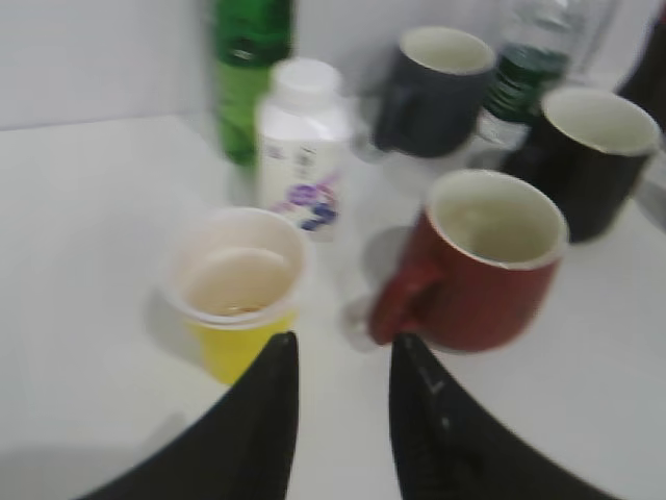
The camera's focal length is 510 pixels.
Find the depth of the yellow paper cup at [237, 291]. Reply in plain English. The yellow paper cup at [237, 291] sits 28.5 cm from the camera.
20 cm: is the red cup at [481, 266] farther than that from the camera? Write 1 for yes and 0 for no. 1
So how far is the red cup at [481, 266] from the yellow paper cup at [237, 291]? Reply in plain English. The distance from the red cup at [481, 266] to the yellow paper cup at [237, 291] is 13.1 cm.
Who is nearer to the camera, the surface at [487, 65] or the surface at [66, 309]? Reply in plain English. Checking the surface at [487, 65] against the surface at [66, 309], the one with less depth is the surface at [66, 309].
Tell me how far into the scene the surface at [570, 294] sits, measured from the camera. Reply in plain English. The surface at [570, 294] lies at roughly 35.4 cm from the camera.
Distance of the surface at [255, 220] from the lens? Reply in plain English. From where the picture was taken, the surface at [255, 220] is about 27.7 cm away.
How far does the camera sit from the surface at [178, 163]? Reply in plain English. The depth at the surface at [178, 163] is 41.8 cm.
